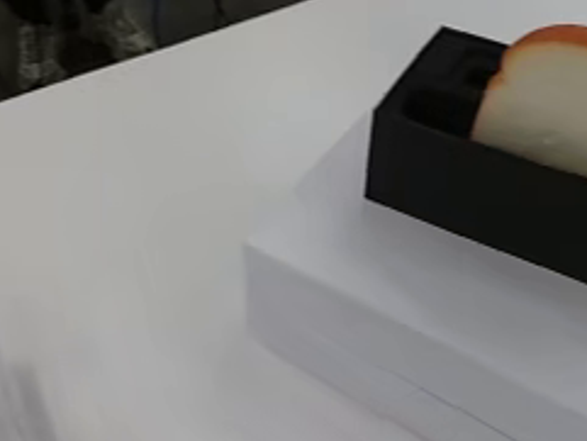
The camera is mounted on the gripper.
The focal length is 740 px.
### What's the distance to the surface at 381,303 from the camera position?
~413 mm

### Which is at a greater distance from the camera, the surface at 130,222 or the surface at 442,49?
the surface at 130,222

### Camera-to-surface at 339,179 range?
~480 mm

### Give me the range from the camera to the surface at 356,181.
~478 mm

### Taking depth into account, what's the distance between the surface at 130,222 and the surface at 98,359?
~126 mm

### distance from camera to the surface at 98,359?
~516 mm

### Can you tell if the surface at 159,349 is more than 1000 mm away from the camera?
no

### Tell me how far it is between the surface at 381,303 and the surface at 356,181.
~97 mm

